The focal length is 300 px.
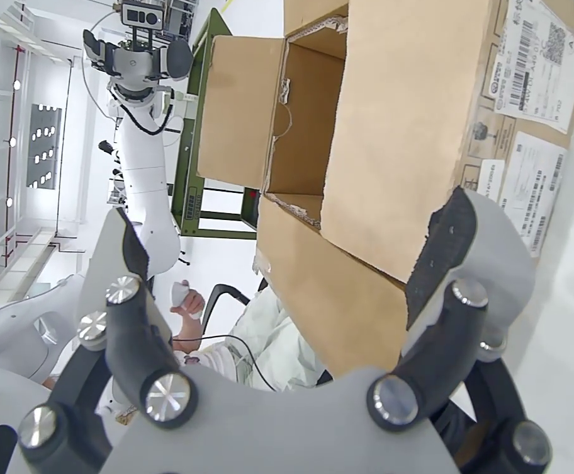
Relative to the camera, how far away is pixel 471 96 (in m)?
0.168

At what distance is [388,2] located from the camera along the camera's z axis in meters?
0.212

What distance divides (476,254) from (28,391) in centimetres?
44.4

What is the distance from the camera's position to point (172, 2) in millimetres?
4657

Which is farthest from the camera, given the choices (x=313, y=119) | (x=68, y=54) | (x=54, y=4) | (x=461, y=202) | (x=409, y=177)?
(x=68, y=54)

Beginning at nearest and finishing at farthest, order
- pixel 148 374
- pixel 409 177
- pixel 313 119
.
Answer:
1. pixel 148 374
2. pixel 409 177
3. pixel 313 119

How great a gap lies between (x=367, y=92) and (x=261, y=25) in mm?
2904

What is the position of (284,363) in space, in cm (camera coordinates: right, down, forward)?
(-0.8, 31.6, 79.7)

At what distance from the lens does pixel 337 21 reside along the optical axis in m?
0.294

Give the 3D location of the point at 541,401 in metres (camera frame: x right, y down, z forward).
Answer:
(0.239, 0.157, 0.277)

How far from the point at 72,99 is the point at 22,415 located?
24.687ft

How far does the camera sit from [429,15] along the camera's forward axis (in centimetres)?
18.2

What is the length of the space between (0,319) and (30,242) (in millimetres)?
7801

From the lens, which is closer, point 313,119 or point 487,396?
point 487,396

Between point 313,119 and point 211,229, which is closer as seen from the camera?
point 313,119

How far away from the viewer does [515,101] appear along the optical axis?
188 mm

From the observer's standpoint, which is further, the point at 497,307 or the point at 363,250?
the point at 363,250

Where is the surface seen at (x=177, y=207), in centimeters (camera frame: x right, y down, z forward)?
(-44.0, -11.7, 120.0)

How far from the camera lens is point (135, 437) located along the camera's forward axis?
0.193 feet

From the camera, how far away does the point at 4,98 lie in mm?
5498

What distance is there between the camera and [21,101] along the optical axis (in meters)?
5.653

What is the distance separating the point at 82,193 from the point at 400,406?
7651mm

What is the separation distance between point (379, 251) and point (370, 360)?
9.2cm
